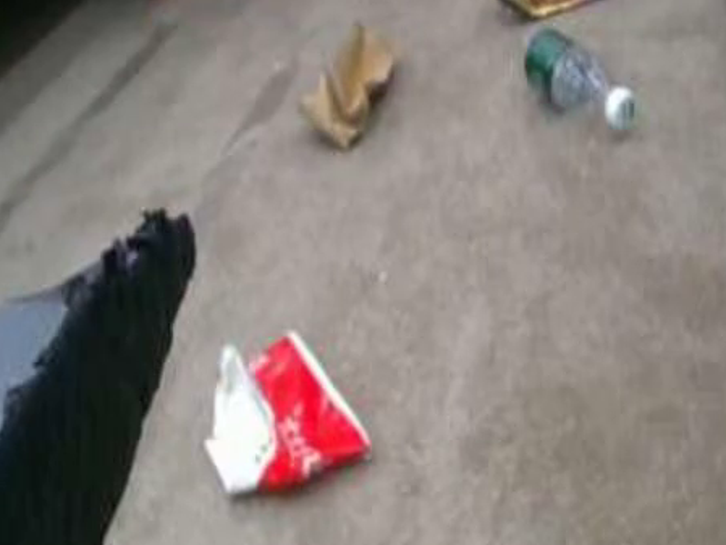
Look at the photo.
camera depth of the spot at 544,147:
86 centimetres.
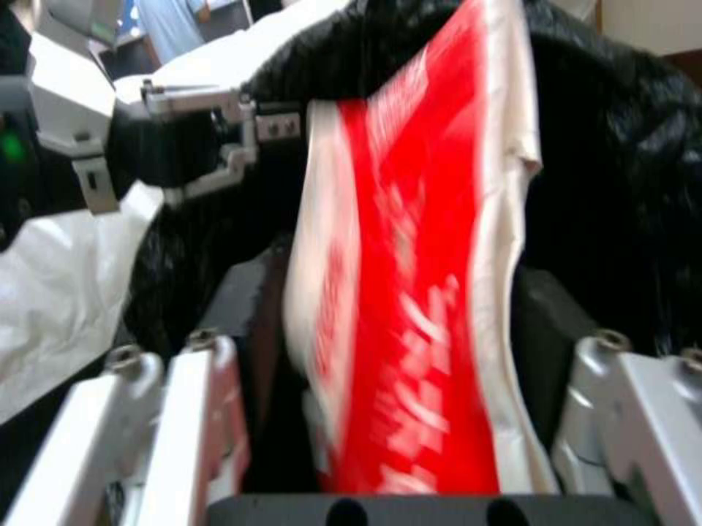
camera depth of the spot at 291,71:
23 centimetres.
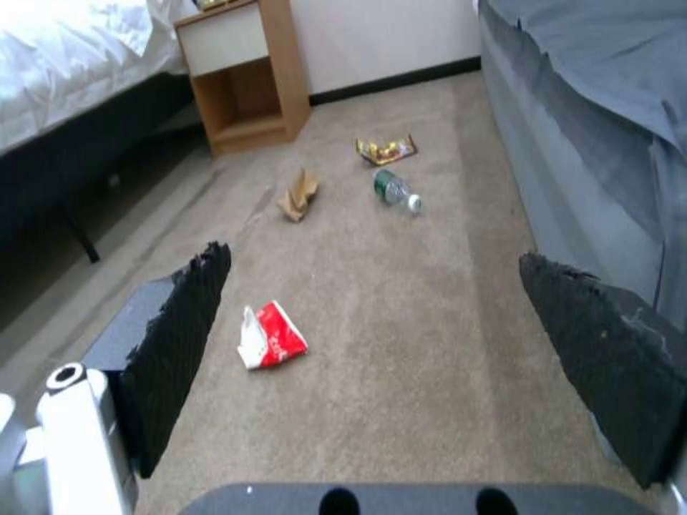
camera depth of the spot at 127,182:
165 centimetres.
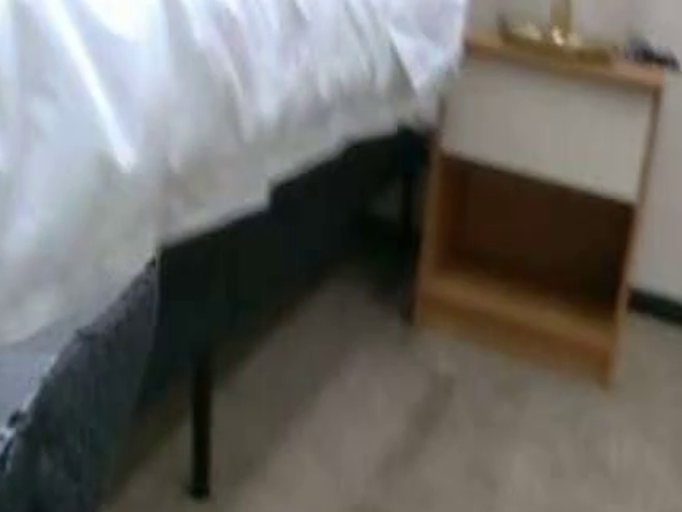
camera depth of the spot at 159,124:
63 centimetres.
